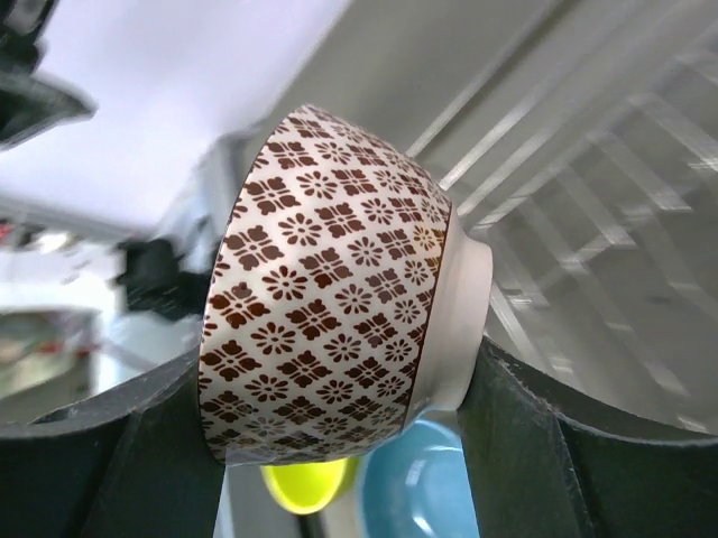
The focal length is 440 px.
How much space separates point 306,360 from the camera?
3.86 inches

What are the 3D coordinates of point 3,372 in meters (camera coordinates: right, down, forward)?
(-3.078, 0.867, 3.766)

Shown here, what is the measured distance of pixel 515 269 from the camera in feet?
1.061

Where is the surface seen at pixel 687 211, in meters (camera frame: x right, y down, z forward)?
(0.191, -0.036, 0.253)

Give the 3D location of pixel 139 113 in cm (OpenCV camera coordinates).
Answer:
(-34.5, -25.0, 68.5)

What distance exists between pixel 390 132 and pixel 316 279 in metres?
0.384

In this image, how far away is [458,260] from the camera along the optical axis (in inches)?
4.63

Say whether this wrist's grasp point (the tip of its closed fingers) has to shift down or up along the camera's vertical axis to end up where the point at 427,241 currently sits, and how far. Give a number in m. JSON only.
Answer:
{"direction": "up", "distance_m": 0.028}

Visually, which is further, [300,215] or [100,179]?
[100,179]

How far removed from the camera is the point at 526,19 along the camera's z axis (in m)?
0.358

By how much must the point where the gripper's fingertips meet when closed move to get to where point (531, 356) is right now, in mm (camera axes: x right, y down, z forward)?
(122, 38, 153)

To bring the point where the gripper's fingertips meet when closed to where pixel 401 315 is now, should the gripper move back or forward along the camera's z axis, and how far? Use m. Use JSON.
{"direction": "back", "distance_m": 0.045}

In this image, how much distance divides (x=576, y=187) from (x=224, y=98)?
1.919 ft

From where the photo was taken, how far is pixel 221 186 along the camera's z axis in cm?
70.6

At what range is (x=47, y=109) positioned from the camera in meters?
0.187

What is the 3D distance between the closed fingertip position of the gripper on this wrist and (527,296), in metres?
0.205

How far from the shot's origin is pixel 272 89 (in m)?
0.704

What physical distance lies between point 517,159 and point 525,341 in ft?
0.459

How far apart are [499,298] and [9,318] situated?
12.673ft

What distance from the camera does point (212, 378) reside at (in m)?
0.098

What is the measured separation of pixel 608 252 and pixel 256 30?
575mm

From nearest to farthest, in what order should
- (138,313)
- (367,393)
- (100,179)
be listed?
(367,393) → (138,313) → (100,179)

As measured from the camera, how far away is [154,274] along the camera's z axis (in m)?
0.503

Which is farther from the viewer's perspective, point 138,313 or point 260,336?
point 138,313

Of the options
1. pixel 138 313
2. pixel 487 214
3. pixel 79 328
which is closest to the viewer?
pixel 487 214

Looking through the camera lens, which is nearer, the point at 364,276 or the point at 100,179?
the point at 364,276

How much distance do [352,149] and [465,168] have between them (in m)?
0.279
